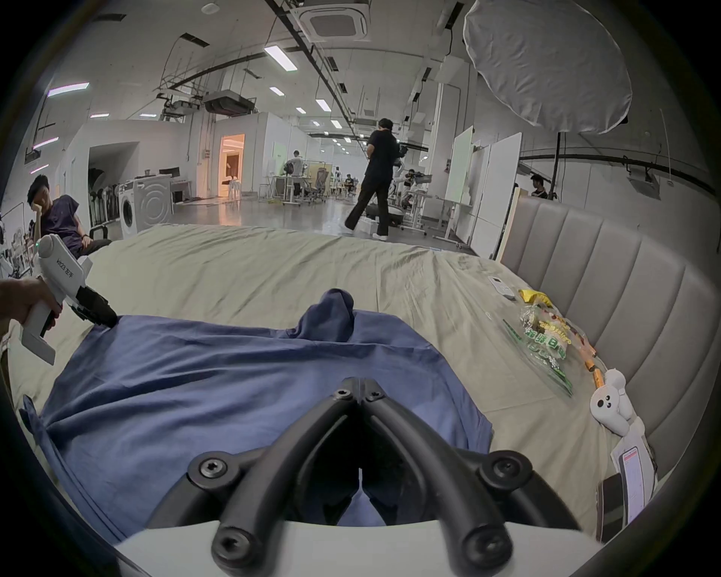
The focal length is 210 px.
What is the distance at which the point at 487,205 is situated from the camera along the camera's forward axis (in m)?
2.516

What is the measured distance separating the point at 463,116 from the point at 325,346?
671.0 centimetres

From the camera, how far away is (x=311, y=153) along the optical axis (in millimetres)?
6167

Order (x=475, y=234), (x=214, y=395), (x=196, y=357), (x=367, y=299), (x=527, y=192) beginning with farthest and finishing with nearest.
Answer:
(x=475, y=234)
(x=527, y=192)
(x=367, y=299)
(x=196, y=357)
(x=214, y=395)

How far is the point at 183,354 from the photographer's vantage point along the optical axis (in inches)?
8.96

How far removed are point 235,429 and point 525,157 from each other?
1007.7cm

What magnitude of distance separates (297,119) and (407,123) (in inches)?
150.69

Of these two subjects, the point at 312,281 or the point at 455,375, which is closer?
the point at 455,375

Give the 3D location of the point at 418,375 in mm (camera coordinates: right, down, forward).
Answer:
(80, 120, 275)

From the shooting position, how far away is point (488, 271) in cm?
74.4

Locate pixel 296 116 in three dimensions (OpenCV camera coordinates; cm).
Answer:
(-227.4, -606.1, 566.0)

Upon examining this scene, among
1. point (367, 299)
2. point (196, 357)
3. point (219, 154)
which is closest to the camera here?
point (196, 357)

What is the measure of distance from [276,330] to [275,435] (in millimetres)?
166

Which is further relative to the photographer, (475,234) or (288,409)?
(475,234)

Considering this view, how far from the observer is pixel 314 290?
0.448 m

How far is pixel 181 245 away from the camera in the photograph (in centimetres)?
59.0

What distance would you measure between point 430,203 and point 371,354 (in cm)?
540.1

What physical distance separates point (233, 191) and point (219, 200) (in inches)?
21.23

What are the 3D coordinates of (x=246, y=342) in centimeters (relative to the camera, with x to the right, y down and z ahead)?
(-16.9, 7.9, 28.1)

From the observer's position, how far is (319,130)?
599.9 cm

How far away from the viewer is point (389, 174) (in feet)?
8.501

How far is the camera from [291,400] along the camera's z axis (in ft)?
0.715
